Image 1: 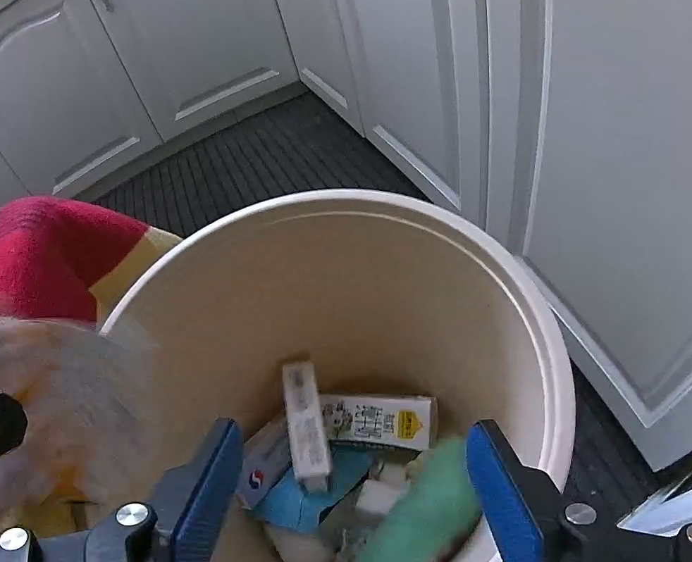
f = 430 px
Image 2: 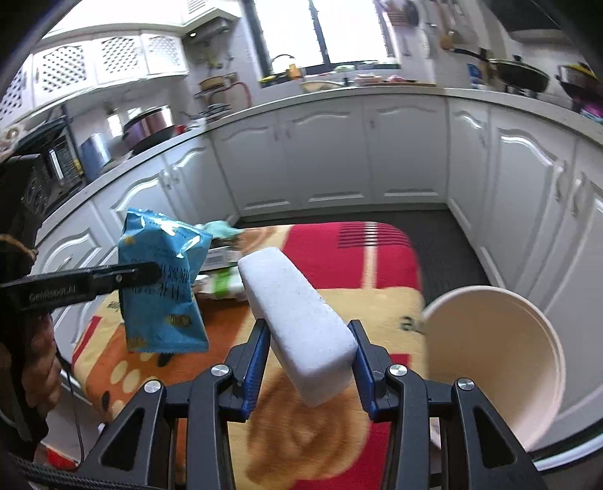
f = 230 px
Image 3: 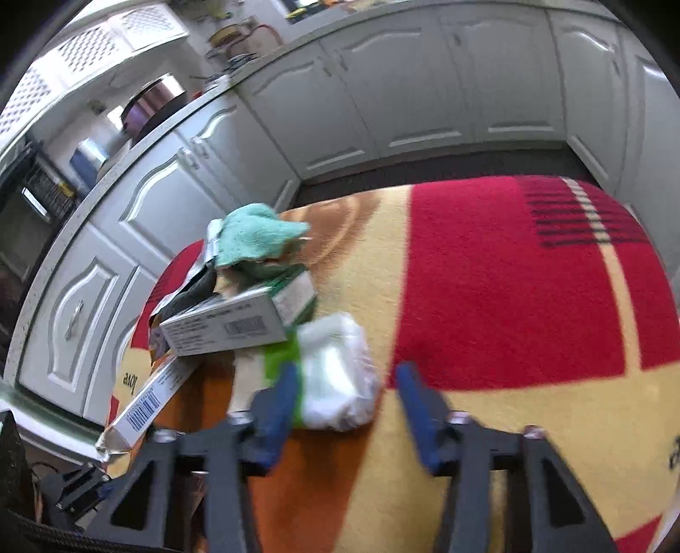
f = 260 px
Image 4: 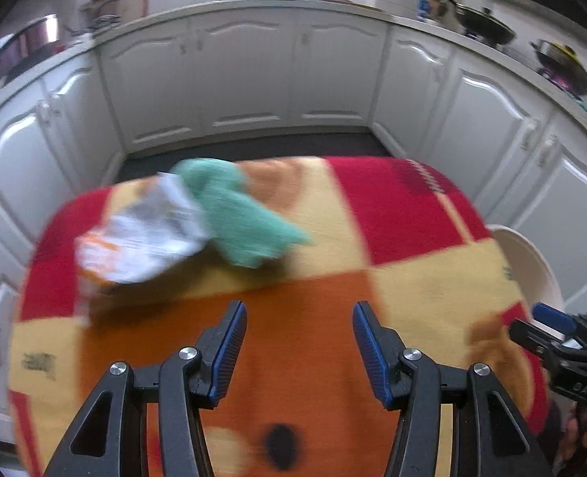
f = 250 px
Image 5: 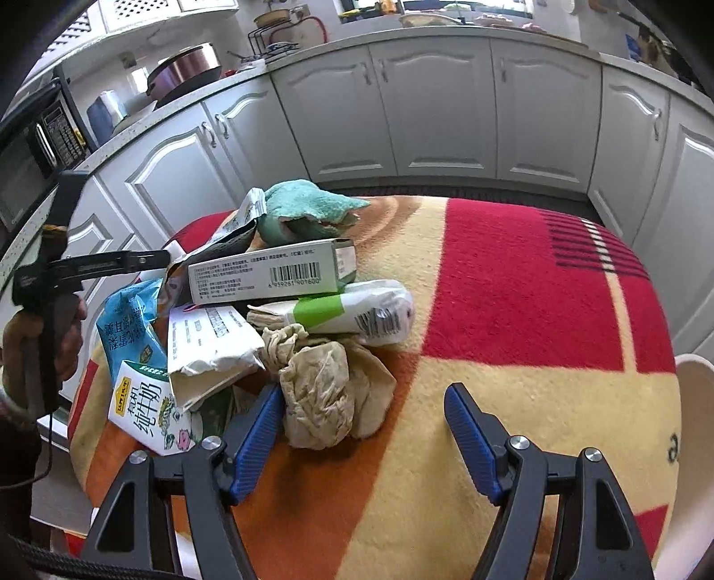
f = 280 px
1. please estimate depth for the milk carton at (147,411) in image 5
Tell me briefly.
That's 11.4 cm.
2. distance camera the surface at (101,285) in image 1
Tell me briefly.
It's roughly 30.5 cm from the lens.
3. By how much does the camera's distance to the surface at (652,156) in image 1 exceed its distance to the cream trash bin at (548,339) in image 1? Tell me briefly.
The surface at (652,156) in image 1 is 10.8 cm farther back.
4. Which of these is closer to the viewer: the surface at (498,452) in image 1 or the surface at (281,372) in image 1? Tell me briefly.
The closer one is the surface at (498,452) in image 1.
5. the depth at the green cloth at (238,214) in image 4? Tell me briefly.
It's 17.0 cm away.
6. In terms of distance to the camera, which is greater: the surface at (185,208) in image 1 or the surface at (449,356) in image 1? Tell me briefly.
Farther: the surface at (185,208) in image 1
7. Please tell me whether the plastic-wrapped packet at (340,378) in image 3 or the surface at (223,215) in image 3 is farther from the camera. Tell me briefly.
I think the surface at (223,215) in image 3.
